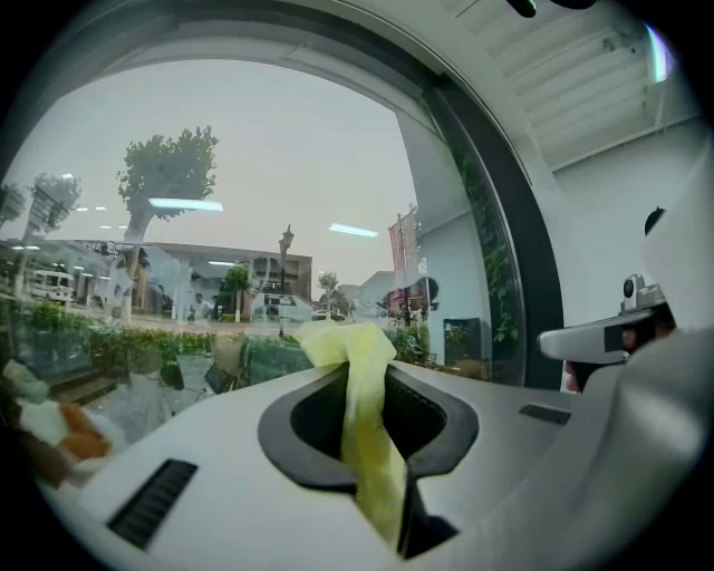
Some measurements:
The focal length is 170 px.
Looking at this photo, what's the depth of the spot at (509,325)?
The spot at (509,325) is at a depth of 41.9 centimetres.
Is the spot at (484,175) nearer than 90 centimetres to the camera or not?
yes
What's the depth of the spot at (491,180) in this frame?
The spot at (491,180) sits 46.7 centimetres from the camera.
Distance of the spot at (486,178) relative to the spot at (494,220)?
Measured in 3D, the distance from the spot at (494,220) to the spot at (486,178) is 17.3 centimetres.
Say how far the spot at (484,175) is from the spot at (494,233).
In the real scene, the spot at (484,175) and the spot at (494,233) are separated by 24.1 centimetres, point to point.
